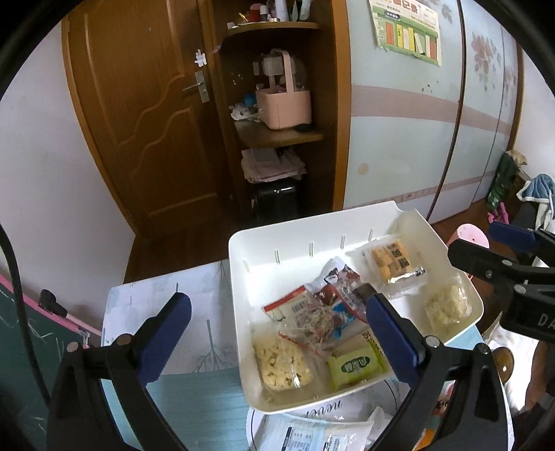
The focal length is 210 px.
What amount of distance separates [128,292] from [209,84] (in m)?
1.068

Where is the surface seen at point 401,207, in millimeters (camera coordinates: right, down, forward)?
(681, -150, 1013)

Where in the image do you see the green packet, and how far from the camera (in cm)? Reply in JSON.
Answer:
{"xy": [354, 369], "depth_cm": 20.4}

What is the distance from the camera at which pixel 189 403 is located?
0.687 feet

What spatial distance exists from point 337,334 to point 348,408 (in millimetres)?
107

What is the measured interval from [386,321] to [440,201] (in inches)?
57.94

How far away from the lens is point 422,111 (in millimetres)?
629

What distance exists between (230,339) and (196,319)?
0.222 feet

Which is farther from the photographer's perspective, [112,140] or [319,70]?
[112,140]

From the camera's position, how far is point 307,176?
100.6 centimetres

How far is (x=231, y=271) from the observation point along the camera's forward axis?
0.264 metres

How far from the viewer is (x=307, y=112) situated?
0.711m

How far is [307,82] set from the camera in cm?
64.4

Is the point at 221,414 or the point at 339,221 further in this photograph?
the point at 339,221

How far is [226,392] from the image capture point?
224mm

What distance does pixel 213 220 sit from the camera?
1494 mm

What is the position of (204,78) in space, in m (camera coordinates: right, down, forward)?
(-0.376, -0.829, 0.858)

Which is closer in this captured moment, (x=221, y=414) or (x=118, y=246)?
(x=221, y=414)
